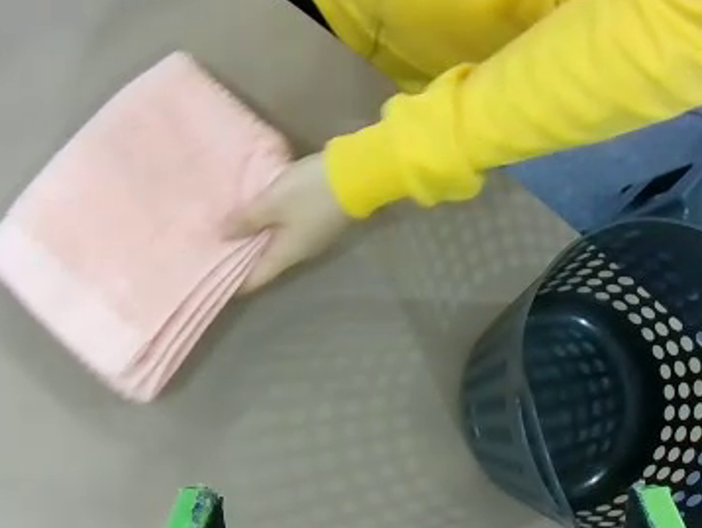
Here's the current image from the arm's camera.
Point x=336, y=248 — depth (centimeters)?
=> 64.4 centimeters
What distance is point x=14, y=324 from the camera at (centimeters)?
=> 58.5 centimeters
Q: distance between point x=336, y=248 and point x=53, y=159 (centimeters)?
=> 26.4 centimeters
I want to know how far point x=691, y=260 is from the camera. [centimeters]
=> 49.8 centimeters
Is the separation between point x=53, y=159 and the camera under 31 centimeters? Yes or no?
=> no
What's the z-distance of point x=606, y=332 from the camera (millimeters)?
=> 645 millimeters
